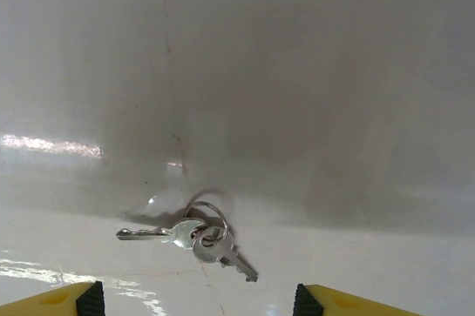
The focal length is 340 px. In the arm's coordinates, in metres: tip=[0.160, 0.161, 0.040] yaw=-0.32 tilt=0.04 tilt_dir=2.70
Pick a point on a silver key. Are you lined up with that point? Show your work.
Silver key: pixel (181, 234)
Going straight down, the gripper lands at: (202, 242)
Gap right in the picture ≈ -0.006 m
Gap up in the picture ≈ 0.003 m
Picture right, in the arm's axes = (cos(yaw), sin(yaw)) = (cos(-0.32), sin(-0.32)) = (0.949, -0.315)
Picture up, in the arm's axes = (-sin(yaw), cos(yaw)) = (0.315, 0.949)
Move = gap right × picture right + gap up × picture up = -0.006 × (0.949, -0.315) + 0.003 × (0.315, 0.949) = (-0.005, 0.005) m
Goal = tip + move = (0.160, 0.161) + (-0.005, 0.005) = (0.155, 0.166) m
Length of the move = √((-0.005)² + 0.005²) = 0.007 m
Lined up (within 0.02 m)? 0.007 < 0.02, so yes
